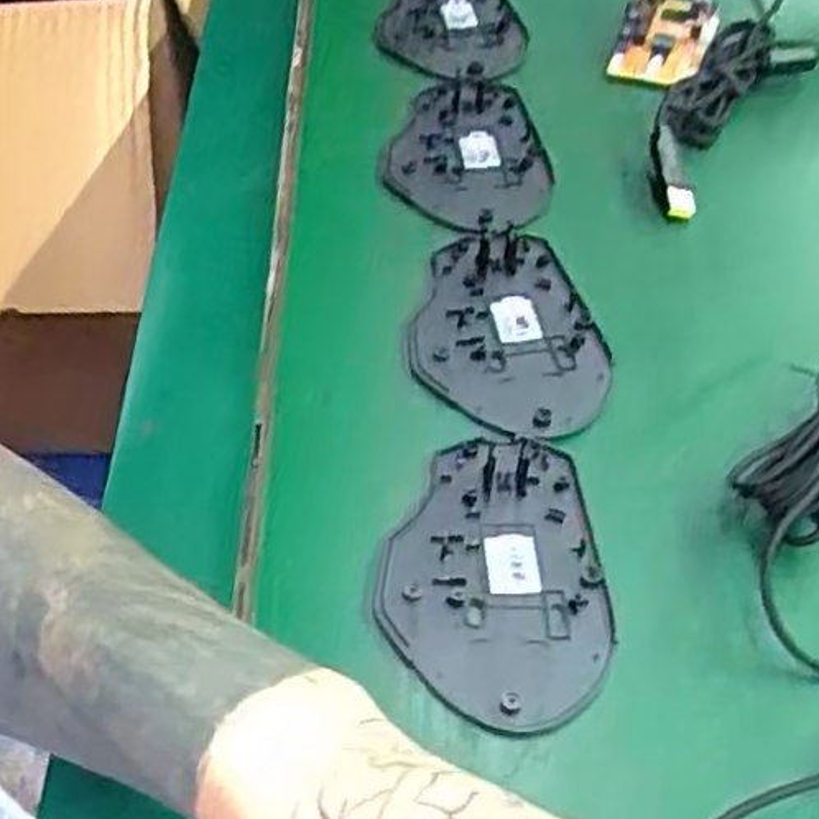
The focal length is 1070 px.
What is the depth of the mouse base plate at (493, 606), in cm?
35.6
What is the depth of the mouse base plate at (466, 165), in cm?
50.2
